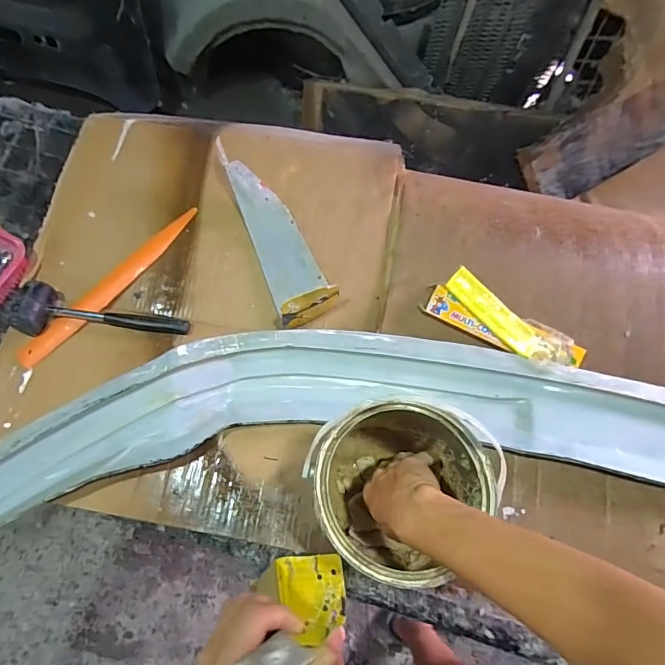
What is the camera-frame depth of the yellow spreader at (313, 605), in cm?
53.2
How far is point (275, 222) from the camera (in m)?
0.642
